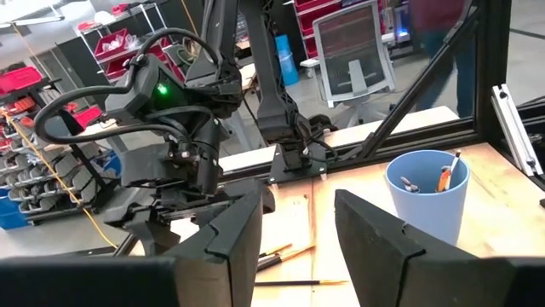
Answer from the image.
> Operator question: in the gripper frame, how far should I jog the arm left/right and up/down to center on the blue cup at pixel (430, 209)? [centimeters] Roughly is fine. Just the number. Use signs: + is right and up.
(16, -10)
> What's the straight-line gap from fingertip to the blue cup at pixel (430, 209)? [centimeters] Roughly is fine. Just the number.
25
